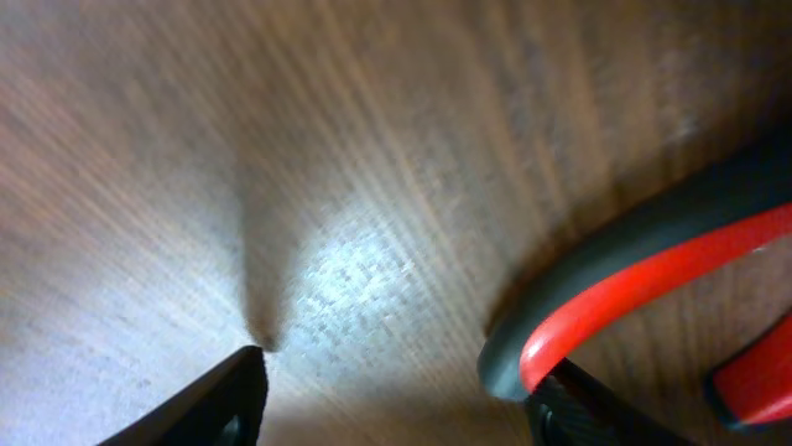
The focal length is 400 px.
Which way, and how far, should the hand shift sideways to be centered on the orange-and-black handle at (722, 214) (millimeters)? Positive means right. 51
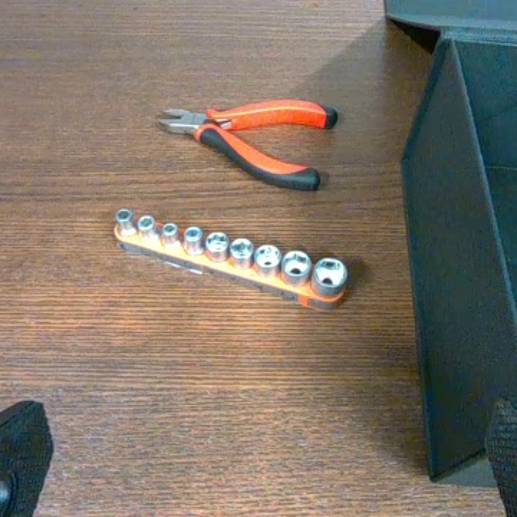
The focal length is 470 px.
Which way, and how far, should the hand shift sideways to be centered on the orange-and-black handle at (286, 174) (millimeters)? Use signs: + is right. 8
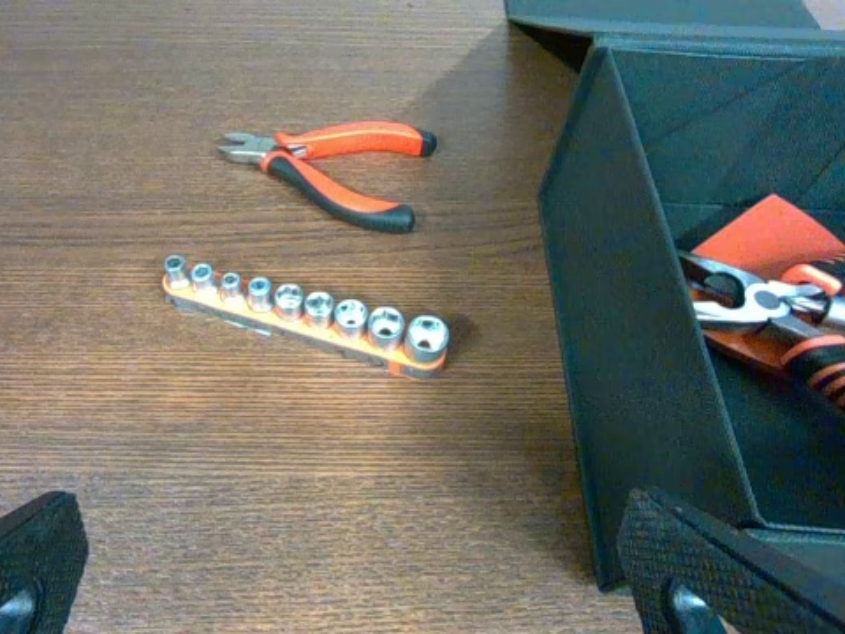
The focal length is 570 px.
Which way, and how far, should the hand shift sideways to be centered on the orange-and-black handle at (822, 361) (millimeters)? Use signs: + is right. 166
